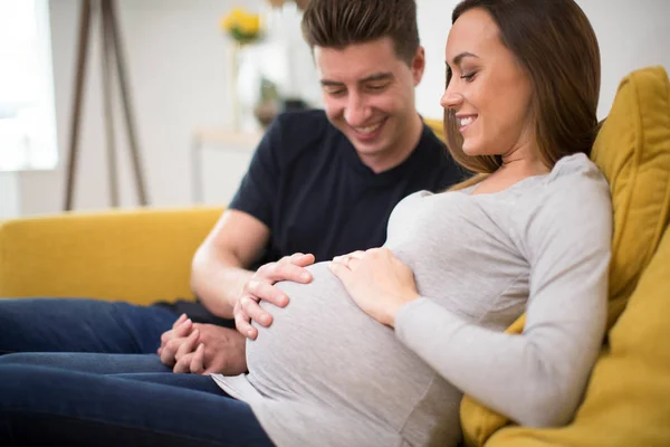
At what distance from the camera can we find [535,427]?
818mm

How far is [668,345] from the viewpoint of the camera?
0.78 m

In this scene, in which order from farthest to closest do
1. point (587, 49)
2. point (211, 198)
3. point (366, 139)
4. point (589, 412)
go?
point (211, 198) → point (366, 139) → point (587, 49) → point (589, 412)

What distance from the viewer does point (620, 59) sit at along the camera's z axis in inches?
51.2

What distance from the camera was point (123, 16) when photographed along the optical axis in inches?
154

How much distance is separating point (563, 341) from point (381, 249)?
0.31m

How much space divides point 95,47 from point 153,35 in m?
0.34

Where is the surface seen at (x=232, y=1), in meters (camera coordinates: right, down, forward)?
(-0.59, -1.28, 3.95)

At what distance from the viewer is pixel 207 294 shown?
1.49 metres

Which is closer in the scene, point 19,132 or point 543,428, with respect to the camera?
point 543,428

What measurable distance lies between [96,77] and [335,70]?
2.80 meters

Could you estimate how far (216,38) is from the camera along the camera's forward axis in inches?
159

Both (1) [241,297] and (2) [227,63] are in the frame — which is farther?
(2) [227,63]

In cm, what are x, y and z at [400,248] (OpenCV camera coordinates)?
(10, 4, 102)

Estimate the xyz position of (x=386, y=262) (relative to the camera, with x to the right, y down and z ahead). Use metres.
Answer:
(0.08, 0.06, 0.99)

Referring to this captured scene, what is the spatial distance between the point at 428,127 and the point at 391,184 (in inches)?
6.8

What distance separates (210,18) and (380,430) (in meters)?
3.52

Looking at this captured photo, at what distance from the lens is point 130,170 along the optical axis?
401cm

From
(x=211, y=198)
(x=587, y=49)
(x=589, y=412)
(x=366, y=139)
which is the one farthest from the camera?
(x=211, y=198)

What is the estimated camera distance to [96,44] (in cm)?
379

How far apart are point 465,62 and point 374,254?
32 centimetres

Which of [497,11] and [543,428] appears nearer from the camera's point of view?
[543,428]

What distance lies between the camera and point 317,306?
1.01m
